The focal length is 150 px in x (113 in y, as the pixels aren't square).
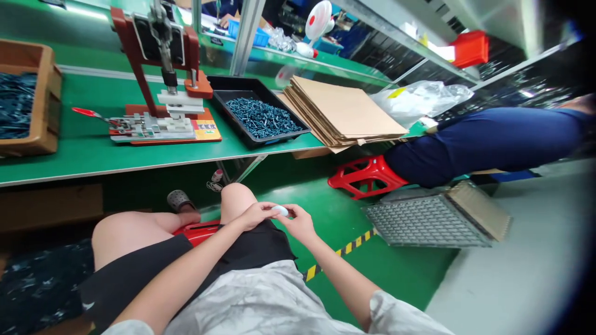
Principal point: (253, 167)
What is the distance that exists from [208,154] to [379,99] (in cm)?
116.3

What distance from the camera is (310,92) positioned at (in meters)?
0.627

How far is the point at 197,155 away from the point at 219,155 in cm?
5.6

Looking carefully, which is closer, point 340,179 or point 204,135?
point 204,135

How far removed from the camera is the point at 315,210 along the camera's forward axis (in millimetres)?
1341

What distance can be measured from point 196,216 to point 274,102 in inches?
34.57

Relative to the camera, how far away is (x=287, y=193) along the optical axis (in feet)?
4.562

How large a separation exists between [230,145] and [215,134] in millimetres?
57

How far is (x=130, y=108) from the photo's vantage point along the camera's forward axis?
14.23 inches

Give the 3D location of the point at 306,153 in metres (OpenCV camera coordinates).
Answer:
(0.502, -0.180, 1.389)

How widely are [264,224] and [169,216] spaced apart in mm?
408

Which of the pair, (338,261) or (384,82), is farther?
(384,82)

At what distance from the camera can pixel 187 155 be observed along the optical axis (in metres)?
0.376

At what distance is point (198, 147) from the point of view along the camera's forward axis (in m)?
0.387

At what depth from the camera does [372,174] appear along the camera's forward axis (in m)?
1.270

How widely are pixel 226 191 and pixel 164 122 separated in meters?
0.363

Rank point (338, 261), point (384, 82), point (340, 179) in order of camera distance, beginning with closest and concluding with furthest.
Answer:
point (338, 261)
point (340, 179)
point (384, 82)

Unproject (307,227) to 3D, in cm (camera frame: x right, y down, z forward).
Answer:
(13.9, 20.6, 37.8)

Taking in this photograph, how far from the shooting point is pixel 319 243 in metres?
0.355

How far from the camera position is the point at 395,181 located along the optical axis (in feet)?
3.959

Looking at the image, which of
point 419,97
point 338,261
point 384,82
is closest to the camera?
point 338,261

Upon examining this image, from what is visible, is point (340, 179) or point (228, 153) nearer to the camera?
point (228, 153)

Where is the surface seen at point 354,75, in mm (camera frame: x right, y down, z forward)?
(941, -1156, 1372)
